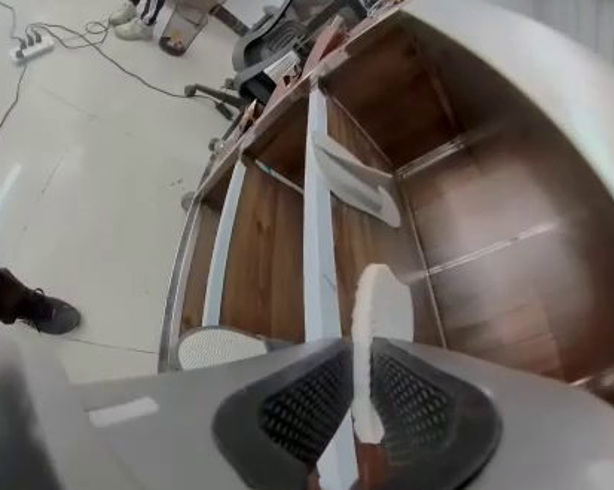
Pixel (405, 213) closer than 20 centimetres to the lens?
nope
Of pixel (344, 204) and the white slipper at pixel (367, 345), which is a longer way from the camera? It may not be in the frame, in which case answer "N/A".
pixel (344, 204)
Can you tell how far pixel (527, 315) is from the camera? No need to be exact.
around 32 centimetres
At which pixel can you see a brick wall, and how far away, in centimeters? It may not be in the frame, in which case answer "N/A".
N/A
